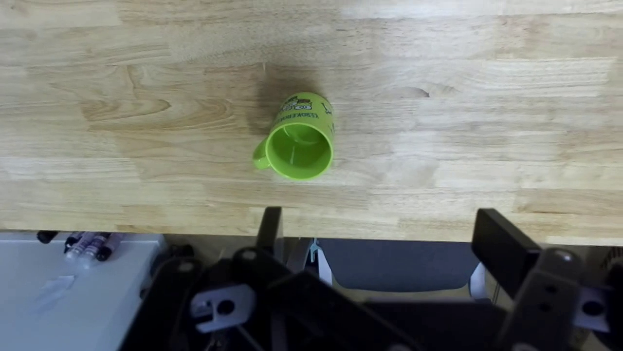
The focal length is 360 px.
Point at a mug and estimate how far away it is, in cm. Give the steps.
Position in the image: (295, 150)
Opposite edges: (282, 175), (326, 100)
Size in pixels = √((326 - 282)² + (175 - 100)²) = 87 px
Actual size ≈ 12.0 cm
Depth = focal length · actual size / size in pixels = 360 · 12.0 / 87 = 49.7 cm
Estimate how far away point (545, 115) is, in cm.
49.0
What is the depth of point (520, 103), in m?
0.483
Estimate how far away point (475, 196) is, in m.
0.579
